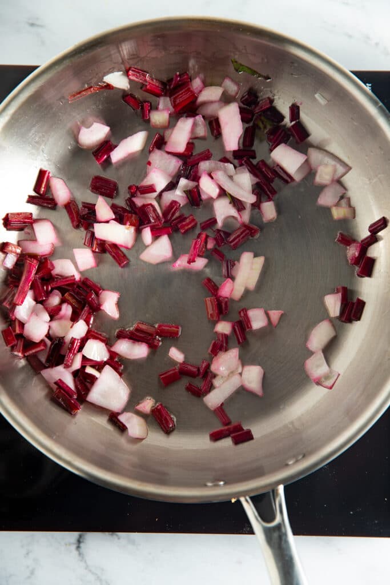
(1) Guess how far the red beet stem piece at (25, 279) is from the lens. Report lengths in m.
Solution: About 0.501 meters.
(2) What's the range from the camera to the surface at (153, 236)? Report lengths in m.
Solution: Roughly 0.523 meters.
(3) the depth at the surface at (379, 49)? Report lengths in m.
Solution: Approximately 0.539 meters.
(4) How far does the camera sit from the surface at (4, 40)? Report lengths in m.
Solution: 0.534 meters.
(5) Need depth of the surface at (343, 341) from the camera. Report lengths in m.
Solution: It's 0.531 meters away.
